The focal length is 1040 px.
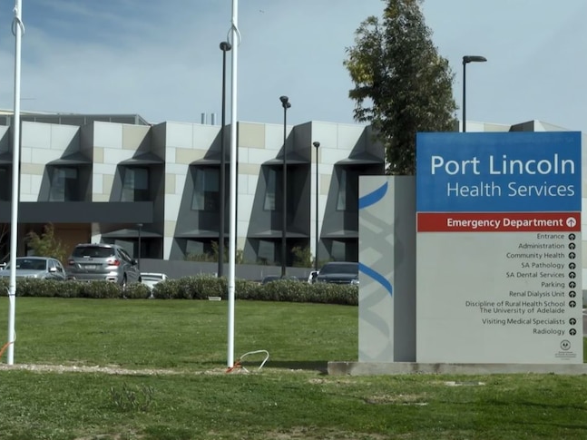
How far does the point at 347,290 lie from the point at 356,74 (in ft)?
30.3

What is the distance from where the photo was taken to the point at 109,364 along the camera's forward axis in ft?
47.8

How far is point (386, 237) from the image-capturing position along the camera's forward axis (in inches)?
550

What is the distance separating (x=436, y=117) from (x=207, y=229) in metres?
29.5

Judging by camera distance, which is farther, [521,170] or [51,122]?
[51,122]

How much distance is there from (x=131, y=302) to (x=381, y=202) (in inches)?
664

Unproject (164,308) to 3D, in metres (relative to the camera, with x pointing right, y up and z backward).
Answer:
(-3.42, -2.33, -27.72)

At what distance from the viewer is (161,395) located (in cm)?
1030

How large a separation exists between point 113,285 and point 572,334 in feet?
66.9

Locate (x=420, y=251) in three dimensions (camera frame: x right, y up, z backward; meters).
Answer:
(1.67, -0.42, -13.66)

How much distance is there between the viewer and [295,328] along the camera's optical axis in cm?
2154

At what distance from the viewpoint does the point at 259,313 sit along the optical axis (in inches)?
1039

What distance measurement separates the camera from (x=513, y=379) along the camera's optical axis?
41.1 ft

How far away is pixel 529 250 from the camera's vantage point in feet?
44.4

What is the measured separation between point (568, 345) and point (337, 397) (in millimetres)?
4164

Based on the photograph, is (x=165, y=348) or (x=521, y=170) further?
(x=165, y=348)

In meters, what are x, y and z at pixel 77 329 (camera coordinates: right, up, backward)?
(-4.24, -2.15, -20.55)

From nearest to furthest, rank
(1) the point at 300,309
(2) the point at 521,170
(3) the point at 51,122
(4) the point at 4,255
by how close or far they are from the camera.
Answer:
(2) the point at 521,170, (1) the point at 300,309, (4) the point at 4,255, (3) the point at 51,122

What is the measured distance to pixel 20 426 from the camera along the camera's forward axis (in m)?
8.84

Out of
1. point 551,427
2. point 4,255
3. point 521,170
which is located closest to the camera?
point 551,427

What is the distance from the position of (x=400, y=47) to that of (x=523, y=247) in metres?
24.5

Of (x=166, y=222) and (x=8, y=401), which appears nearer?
(x=8, y=401)

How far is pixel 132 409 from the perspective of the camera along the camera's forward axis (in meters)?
9.46
